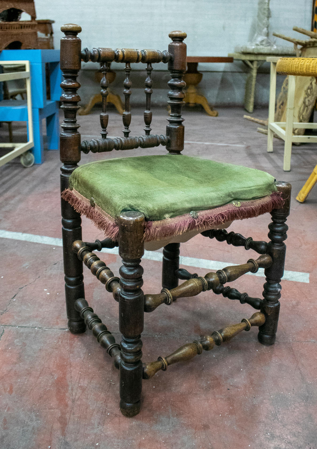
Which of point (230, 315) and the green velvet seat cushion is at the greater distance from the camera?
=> Checking point (230, 315) against the green velvet seat cushion, the farther from the camera turns out to be point (230, 315).
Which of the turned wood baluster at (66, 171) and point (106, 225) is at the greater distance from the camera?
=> Checking the turned wood baluster at (66, 171) against point (106, 225), the farther from the camera turns out to be the turned wood baluster at (66, 171).
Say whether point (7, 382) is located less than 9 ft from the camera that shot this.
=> Yep
